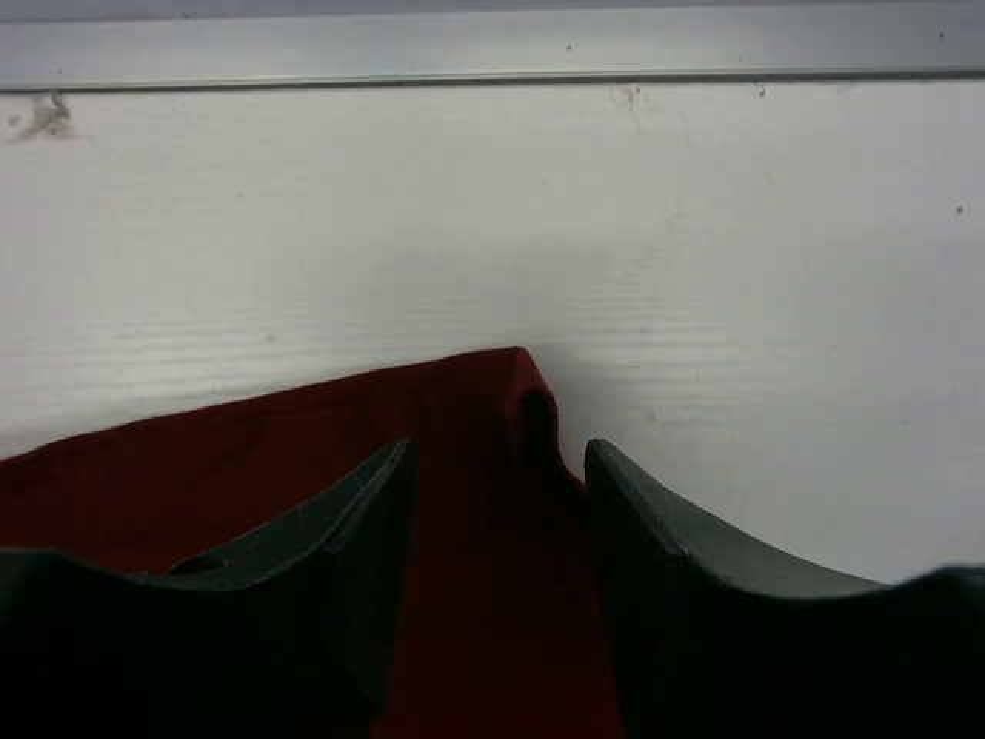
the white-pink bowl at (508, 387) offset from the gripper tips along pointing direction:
No white-pink bowl visible
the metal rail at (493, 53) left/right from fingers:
Left: 0.2 centimetres
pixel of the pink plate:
No pink plate visible
